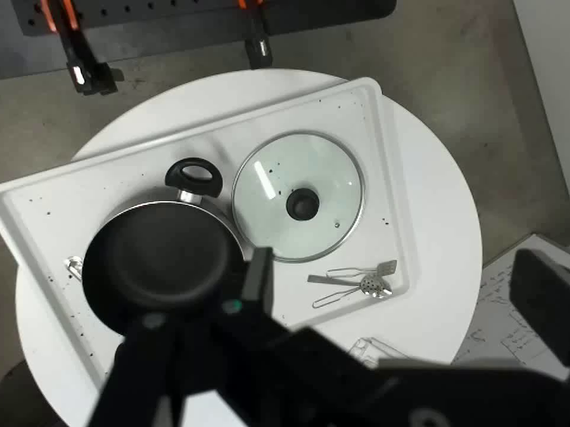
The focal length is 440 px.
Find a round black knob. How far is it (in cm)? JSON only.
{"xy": [304, 199], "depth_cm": 75.9}
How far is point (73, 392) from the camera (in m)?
0.82
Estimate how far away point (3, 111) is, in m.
1.32
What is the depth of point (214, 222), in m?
0.77
